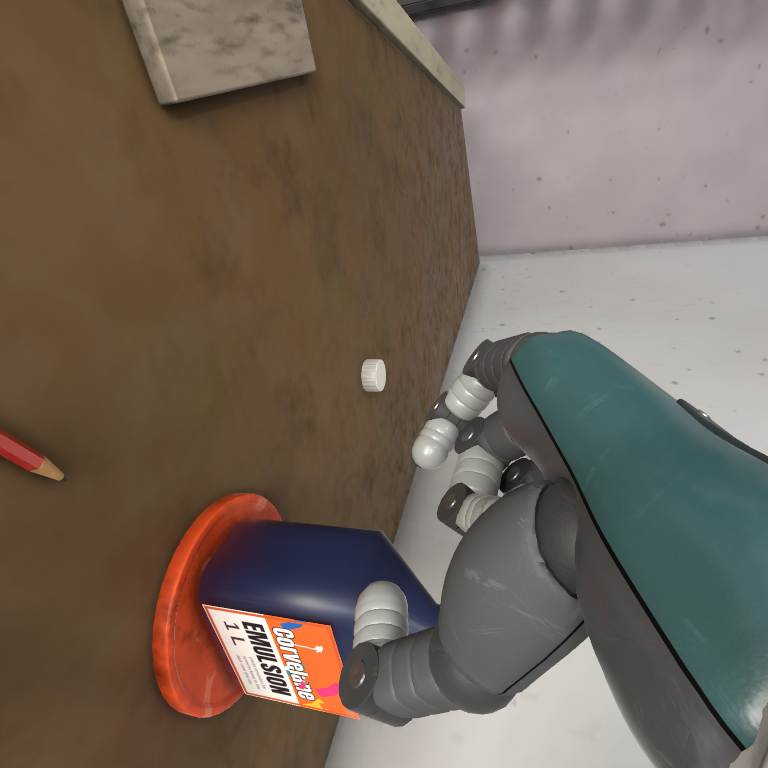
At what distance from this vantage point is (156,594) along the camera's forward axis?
269 millimetres

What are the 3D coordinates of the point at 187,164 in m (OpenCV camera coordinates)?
(-0.112, -0.125, 0.290)

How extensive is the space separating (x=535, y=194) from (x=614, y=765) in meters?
1.306

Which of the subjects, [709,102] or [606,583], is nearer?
[606,583]

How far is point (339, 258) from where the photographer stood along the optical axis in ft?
1.636

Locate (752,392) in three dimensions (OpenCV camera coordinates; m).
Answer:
(0.591, 0.014, 0.818)

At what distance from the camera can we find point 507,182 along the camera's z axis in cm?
140.7

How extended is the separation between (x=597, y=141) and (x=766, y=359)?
0.719 m

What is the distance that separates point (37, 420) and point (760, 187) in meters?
1.585

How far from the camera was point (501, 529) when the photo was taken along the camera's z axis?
0.098 metres

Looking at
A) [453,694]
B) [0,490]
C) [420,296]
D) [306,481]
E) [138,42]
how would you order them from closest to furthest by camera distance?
[453,694], [0,490], [138,42], [306,481], [420,296]

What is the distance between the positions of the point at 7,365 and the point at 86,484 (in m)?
0.063

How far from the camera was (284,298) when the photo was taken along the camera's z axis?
0.396 m

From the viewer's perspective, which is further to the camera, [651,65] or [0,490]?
[651,65]

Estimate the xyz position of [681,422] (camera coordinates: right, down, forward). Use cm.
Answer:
(5.4, 0.7, 9.3)

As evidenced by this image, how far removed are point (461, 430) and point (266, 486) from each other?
8.69 inches

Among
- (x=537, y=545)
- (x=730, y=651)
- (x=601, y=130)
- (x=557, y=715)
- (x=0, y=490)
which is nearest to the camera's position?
(x=730, y=651)

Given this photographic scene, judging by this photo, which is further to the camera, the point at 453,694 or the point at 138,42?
the point at 138,42

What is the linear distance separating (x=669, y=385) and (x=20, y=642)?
92.3cm

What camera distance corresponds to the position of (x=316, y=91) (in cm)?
44.8

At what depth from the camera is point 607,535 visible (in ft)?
0.260

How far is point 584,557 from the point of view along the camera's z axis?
0.082 metres

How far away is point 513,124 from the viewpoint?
1.325 m
